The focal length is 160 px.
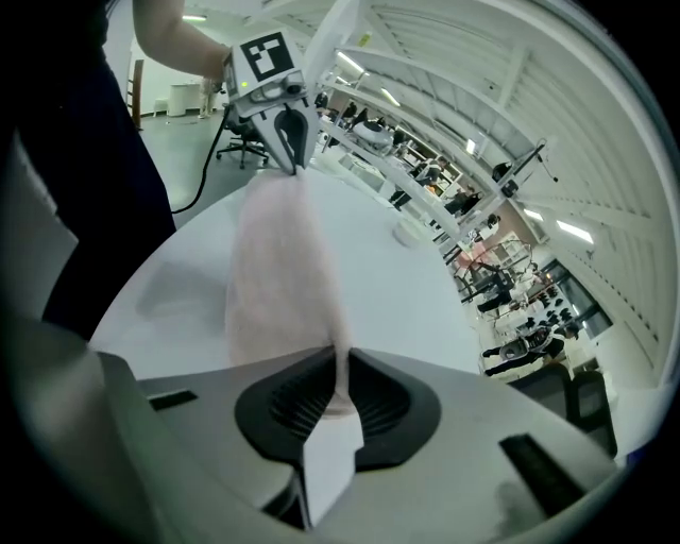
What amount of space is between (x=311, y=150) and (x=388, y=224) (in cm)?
34.8

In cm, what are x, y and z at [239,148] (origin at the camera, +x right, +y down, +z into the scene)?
(-127.2, -149.1, 154.8)

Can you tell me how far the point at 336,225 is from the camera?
0.355 meters

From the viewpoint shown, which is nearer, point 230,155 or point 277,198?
point 277,198

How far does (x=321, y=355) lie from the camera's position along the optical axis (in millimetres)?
93

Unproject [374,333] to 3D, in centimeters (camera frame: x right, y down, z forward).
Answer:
(5.2, 10.2, 23.1)

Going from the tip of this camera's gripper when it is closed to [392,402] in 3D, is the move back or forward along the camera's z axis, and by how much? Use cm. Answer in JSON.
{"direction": "back", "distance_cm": 4.5}

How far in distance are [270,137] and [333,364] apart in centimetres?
26.9

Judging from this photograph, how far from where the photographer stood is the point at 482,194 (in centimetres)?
115.1

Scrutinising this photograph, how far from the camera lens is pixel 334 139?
191.0 cm

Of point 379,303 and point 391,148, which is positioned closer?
point 379,303

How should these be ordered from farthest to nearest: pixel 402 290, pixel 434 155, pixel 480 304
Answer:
pixel 434 155 → pixel 480 304 → pixel 402 290

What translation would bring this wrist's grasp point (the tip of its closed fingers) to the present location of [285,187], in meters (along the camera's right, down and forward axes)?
(-0.067, -0.158, 0.089)

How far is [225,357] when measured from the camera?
0.132 meters

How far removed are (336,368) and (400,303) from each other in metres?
0.231

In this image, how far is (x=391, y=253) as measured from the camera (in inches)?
15.52

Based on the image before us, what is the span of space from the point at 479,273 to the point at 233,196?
385.6cm

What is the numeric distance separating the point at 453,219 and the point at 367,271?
1485mm

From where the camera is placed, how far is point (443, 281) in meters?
0.449

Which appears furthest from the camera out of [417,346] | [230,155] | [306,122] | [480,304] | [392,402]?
[480,304]

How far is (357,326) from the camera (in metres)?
0.224

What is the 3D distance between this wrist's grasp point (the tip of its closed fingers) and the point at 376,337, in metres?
0.148

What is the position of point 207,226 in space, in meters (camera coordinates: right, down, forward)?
(-0.207, -0.062, 0.205)

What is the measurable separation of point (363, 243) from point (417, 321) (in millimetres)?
202

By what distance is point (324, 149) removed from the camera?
6.613 feet

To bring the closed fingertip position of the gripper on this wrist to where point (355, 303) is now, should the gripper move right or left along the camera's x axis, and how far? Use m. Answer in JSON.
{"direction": "right", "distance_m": 0.031}

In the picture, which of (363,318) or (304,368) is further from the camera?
(363,318)
